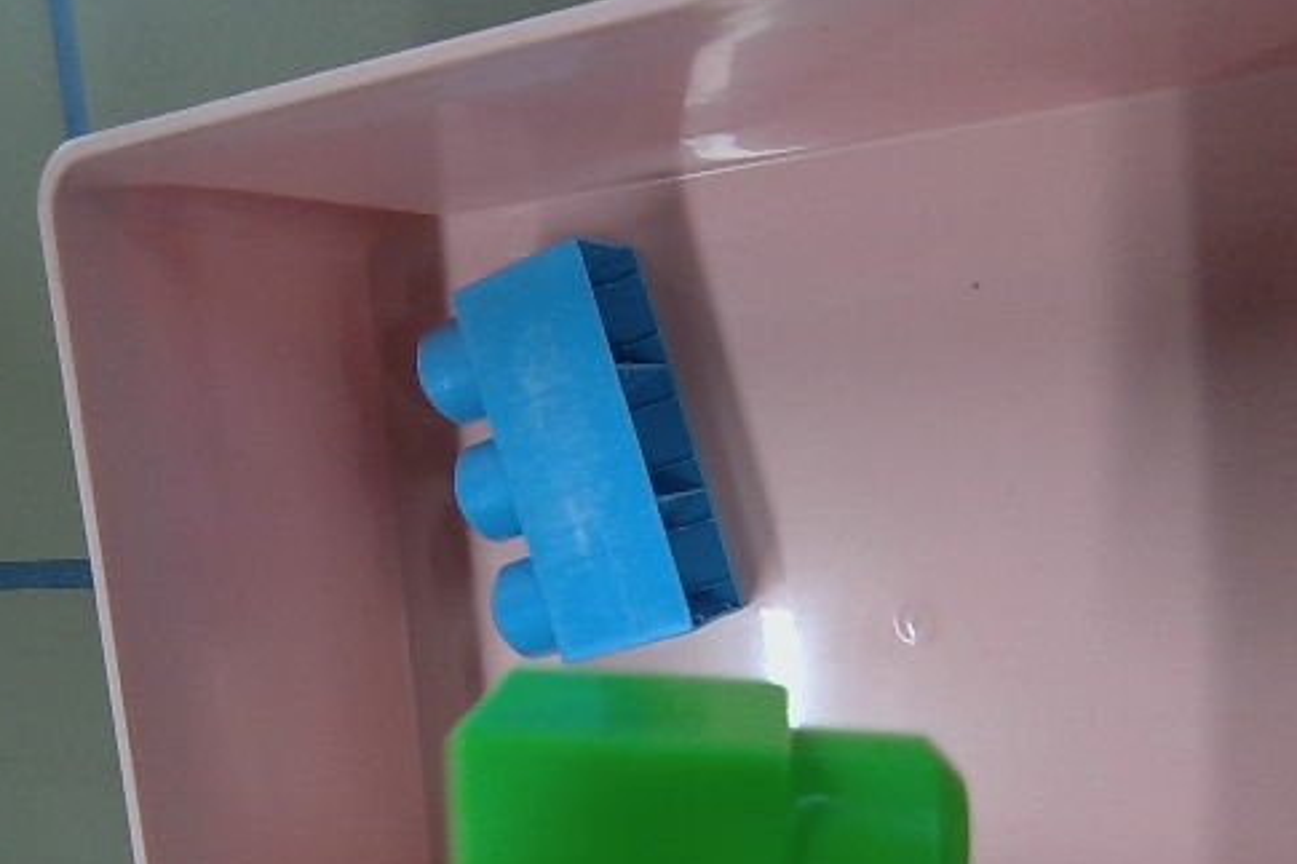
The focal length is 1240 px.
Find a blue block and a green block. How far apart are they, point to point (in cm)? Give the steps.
Blue block: pixel (552, 351), depth ≈ 29.2 cm
Green block: pixel (640, 814), depth ≈ 14.2 cm
Difference in the image plane ≈ 8.4 cm
Depth difference = 29.2 - 14.2 = 15.0 cm
Distance = √(difference in the image plane² + depth difference²) = √(8.4² + 15.0²) = 17.2 cm
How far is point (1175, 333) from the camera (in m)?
0.261
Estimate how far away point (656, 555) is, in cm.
28.8
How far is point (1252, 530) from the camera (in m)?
0.261
